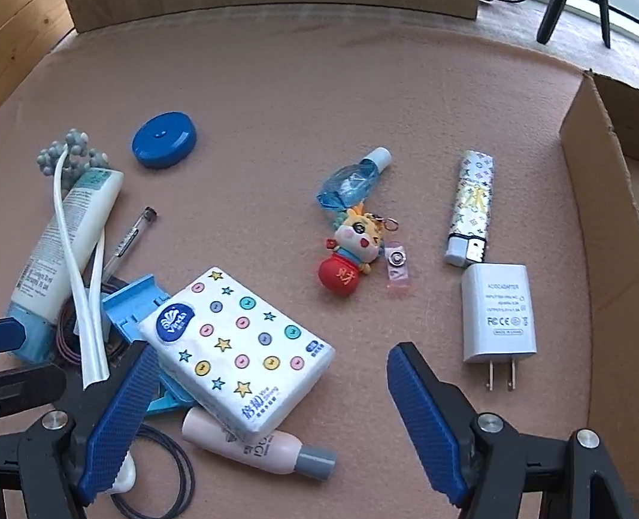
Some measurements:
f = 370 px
How far does the spot at (519, 275) lie from the point of view of this shot? (Unit: inches) about 6.5 inches
How far does the spot at (38, 9) lie from the point of view of this shot? (Unit: inches) about 12.7 inches
How far does the spot at (347, 316) lie from the point of view of this shot? (Unit: inches) about 7.2 inches
